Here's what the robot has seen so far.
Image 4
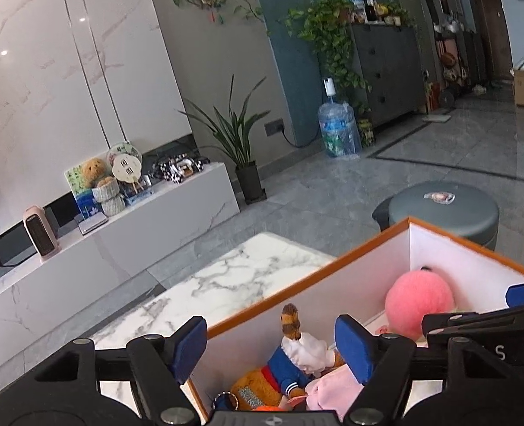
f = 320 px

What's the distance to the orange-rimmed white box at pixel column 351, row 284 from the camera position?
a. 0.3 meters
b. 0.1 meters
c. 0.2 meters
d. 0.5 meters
a. 0.3 meters
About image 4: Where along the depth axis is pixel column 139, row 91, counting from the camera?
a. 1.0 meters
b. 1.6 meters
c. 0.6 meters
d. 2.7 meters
b. 1.6 meters
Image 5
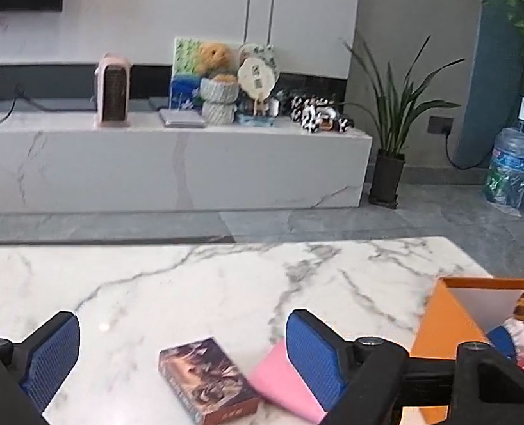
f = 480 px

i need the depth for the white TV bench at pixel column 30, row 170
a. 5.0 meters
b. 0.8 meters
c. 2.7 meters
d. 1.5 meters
d. 1.5 meters
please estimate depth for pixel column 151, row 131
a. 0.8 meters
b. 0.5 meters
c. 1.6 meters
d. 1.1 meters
c. 1.6 meters
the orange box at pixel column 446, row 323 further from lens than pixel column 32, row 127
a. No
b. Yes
a. No
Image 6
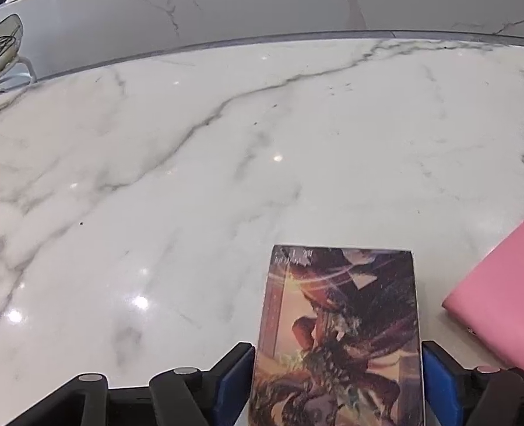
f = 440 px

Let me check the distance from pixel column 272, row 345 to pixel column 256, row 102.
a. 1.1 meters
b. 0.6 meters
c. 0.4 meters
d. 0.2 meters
d. 0.2 meters
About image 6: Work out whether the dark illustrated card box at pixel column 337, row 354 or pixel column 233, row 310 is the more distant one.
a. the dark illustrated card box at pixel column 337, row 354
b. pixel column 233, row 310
b. pixel column 233, row 310
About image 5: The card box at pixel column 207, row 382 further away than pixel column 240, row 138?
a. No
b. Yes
a. No
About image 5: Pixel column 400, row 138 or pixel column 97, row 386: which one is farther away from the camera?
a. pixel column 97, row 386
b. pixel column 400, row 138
b. pixel column 400, row 138
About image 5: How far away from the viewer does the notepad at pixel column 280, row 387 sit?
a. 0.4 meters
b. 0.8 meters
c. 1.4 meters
a. 0.4 meters
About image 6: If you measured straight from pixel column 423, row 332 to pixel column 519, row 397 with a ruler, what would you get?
0.1 meters
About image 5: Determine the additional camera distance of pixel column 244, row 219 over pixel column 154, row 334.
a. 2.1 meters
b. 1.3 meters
b. 1.3 meters
